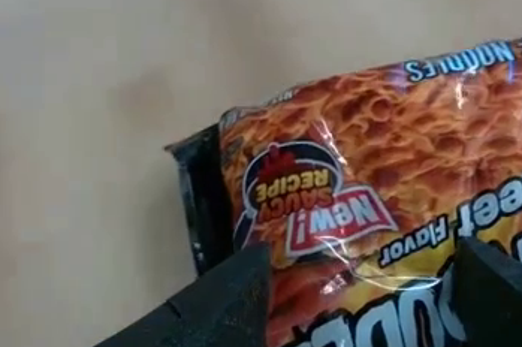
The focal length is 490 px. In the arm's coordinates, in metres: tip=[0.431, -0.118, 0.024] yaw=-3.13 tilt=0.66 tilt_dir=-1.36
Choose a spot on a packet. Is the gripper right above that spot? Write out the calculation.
Packet: at (482, 202)
Going straight down, the gripper lands at: (374, 269)
Gap right in the picture ~ 0.023 m
Gap up in the picture ~ 0.013 m
Picture right, in the arm's axes = (cos(yaw), sin(yaw)) = (cos(-3.13), sin(-3.13)) = (-1.000, -0.012)
Picture up, in the arm's axes = (-sin(yaw), cos(yaw)) = (0.012, -1.000)
Move = gap right * picture right + gap up * picture up = 0.023 * (-1.000, -0.012) + 0.013 * (0.012, -1.000) = (-0.023, -0.013) m
New position = tip + move = (0.431, -0.118) + (-0.023, -0.013) = (0.408, -0.131) m
Distance to move = sqrt((-0.023)**2 + (-0.013)**2) = 0.026 m
Lined up (within 0.02 m)? 0.026 >= 0.02, so no
